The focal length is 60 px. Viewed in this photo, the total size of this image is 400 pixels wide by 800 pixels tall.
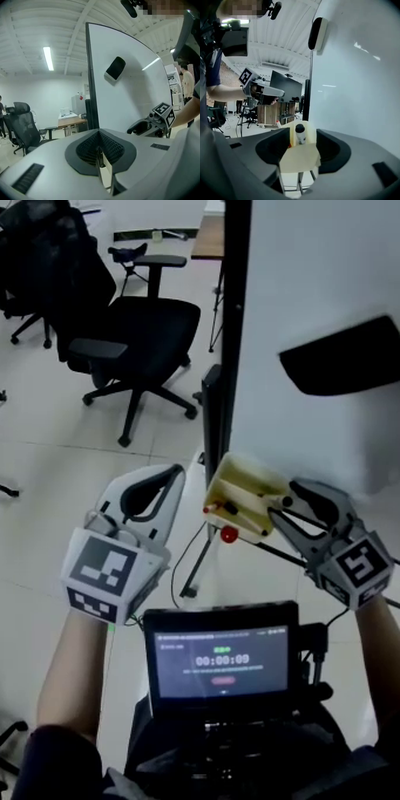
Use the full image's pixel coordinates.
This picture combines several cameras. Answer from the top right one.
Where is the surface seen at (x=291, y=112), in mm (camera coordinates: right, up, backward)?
(-294, -478, -2123)

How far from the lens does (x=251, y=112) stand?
1900 millimetres

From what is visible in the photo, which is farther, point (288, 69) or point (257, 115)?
point (288, 69)

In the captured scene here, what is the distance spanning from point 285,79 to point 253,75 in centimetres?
145.6

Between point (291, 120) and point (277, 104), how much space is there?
2.563 ft

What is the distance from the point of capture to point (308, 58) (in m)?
2.270

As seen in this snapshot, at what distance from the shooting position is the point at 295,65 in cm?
301.0

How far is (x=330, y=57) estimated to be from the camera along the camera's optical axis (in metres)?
0.092

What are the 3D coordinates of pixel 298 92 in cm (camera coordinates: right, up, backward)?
(-5.0, 25.8, -208.5)

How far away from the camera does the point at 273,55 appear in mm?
2180

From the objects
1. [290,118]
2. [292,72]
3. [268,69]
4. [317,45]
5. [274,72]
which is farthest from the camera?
[292,72]

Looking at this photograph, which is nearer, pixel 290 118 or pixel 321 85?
pixel 321 85

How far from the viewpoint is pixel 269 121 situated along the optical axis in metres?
1.882

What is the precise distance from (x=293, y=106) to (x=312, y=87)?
1983 millimetres

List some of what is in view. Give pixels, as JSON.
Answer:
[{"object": "cream tray", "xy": [297, 156]}]

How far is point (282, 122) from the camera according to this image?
1995 mm

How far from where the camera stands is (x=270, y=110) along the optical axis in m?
1.886

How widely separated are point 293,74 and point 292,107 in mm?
2736
